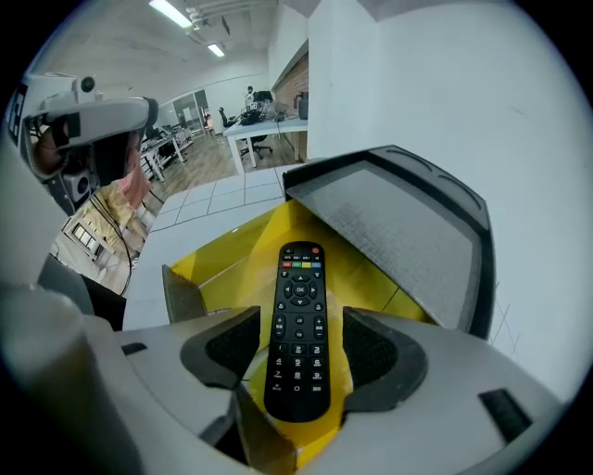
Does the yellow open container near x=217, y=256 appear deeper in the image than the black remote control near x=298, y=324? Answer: yes
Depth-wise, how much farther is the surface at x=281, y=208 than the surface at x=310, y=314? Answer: about 0.048 m
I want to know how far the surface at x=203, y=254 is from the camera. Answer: about 0.122 m
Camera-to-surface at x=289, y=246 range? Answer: about 0.149 m
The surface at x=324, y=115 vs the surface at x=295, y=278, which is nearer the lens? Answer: the surface at x=295, y=278
